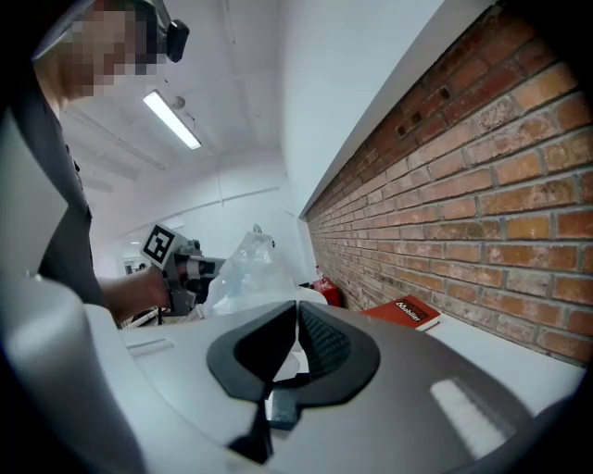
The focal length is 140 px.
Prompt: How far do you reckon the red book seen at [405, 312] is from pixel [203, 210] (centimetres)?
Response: 336.4

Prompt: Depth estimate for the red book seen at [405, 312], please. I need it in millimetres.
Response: 350

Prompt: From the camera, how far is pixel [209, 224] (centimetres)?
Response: 261.9

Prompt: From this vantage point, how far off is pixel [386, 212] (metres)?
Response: 0.543

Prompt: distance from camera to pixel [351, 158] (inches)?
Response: 27.5

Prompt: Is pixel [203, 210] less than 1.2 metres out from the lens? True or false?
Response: False.

